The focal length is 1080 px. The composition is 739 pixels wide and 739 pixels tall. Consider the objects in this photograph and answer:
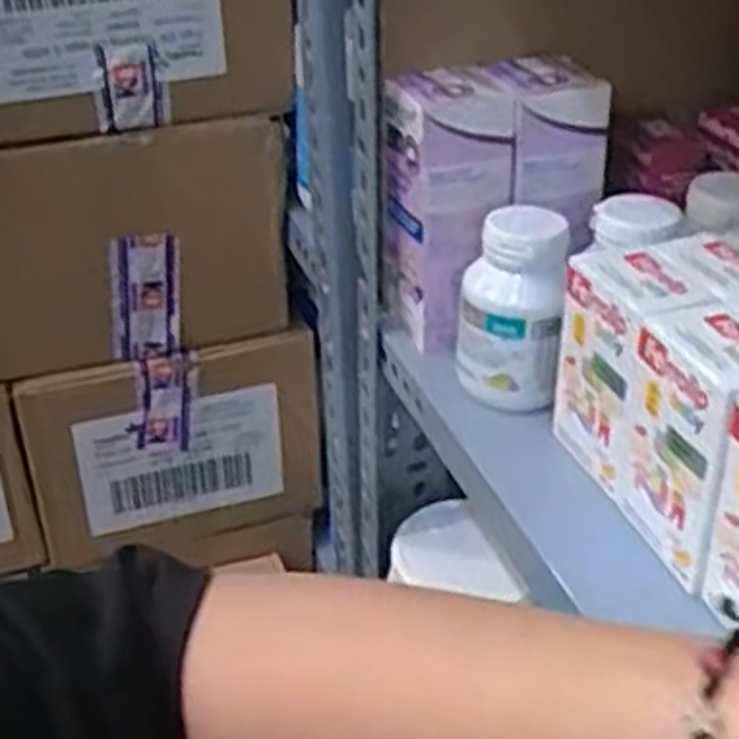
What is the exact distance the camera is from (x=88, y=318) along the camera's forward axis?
713 mm

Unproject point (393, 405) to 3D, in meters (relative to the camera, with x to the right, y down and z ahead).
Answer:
(0.015, 0.022, 0.664)

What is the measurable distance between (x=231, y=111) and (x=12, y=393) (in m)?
0.24

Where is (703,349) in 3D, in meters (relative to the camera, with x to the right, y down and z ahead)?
(0.121, -0.008, 0.396)

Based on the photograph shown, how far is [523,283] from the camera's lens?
486 millimetres

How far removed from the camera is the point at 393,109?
52.4 centimetres

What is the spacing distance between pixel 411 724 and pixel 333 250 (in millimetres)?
389

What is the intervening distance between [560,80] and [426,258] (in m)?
0.11

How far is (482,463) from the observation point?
52.8cm

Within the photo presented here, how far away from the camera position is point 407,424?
0.69 m

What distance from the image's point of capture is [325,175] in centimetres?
62.5

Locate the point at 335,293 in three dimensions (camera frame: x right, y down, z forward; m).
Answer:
(-0.020, -0.046, 0.648)

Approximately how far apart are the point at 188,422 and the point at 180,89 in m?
0.24

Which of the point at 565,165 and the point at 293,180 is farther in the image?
the point at 293,180

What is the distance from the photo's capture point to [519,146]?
52.0 cm

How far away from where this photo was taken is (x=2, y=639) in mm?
283

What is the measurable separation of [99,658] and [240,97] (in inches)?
17.82

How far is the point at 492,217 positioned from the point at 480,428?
0.11 metres

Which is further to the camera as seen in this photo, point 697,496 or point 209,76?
point 209,76

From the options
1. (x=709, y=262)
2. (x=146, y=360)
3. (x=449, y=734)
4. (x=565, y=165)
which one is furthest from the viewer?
(x=146, y=360)

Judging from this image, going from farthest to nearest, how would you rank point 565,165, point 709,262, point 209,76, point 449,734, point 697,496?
1. point 209,76
2. point 565,165
3. point 709,262
4. point 697,496
5. point 449,734

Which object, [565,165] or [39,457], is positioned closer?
[565,165]

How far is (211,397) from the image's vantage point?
2.526ft
